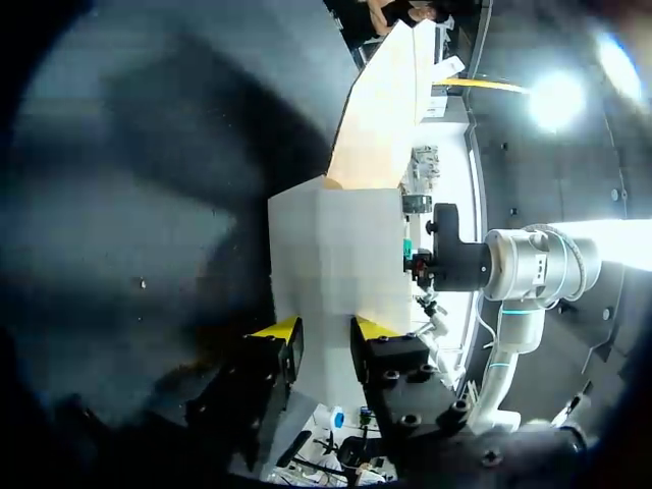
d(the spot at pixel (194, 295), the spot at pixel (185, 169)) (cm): 5
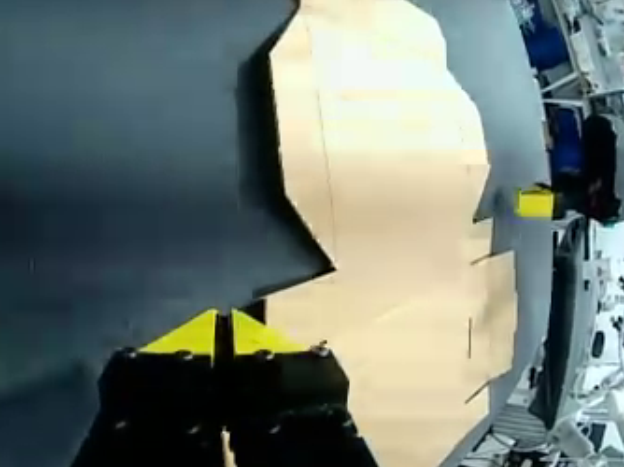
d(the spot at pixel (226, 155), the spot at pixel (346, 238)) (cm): 8
